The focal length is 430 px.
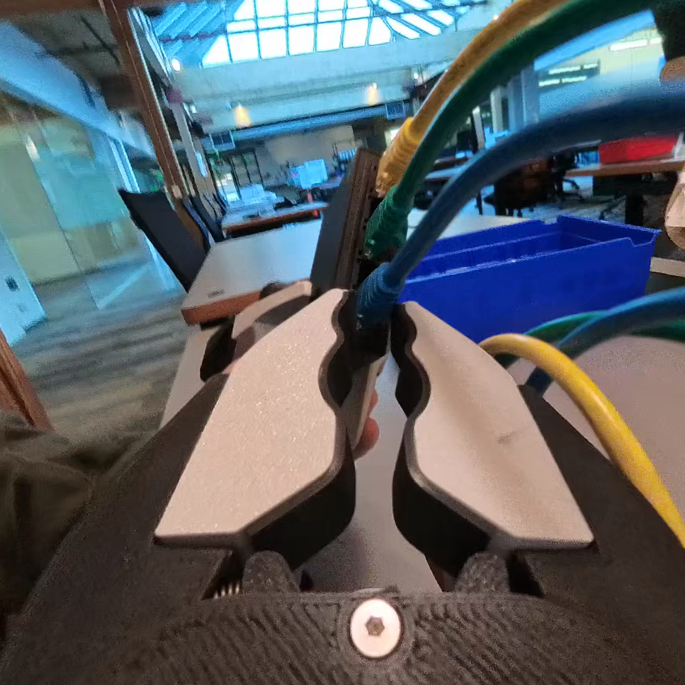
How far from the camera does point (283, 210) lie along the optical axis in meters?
3.257

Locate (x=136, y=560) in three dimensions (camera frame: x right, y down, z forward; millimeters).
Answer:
(-29, 31, 64)

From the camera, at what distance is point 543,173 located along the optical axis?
3536mm

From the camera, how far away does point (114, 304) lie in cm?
516.1

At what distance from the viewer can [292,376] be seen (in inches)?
3.79

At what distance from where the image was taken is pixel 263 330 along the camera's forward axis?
19.0cm

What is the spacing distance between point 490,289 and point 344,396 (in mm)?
364

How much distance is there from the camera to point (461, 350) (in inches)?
4.02

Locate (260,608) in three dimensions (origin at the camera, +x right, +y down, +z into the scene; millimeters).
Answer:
(-10, 32, 54)

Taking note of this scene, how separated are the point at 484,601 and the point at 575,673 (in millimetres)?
11

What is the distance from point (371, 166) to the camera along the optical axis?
16.4 cm

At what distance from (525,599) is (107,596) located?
0.054m

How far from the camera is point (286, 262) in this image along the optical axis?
1.037m

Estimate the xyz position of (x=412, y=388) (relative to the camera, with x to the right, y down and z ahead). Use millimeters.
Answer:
(17, 11, 101)

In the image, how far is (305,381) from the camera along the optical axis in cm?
9.5

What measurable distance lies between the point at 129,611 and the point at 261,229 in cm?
318.7
